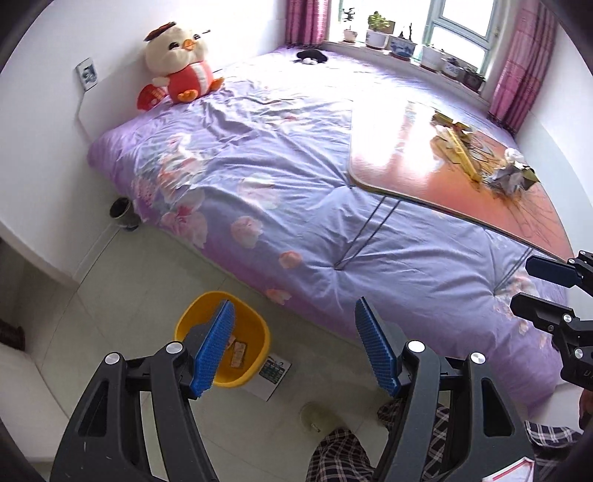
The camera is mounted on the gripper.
From the spot at pixel (411, 290), how far is the bed located at (296, 207)? (Unit: inches) Just the number.

13

What's the 3D distance the spot at pixel (249, 60) to the spot at pixel (448, 196)? (Unit: inches) Just the number.

66

The spot at pixel (249, 60) is how far from the camera? (Unit: inches) Just the number.

48

Determine whether the spot at pixel (411, 290) is positioned farther from the camera than the bed located at (296, 207).

no

Say which is nearer to the lens: the spot at pixel (137, 334) or the spot at pixel (448, 196).

spot at pixel (448, 196)

Is the spot at pixel (350, 349) out past 10 in from the camera?

yes

What is the true 3D distance from the spot at pixel (132, 148) to the spot at pixel (350, 349)? (Unit: inches) Just the number.

44

please estimate depth for the spot at pixel (232, 354)
(Unit: inches) Just the number.

26

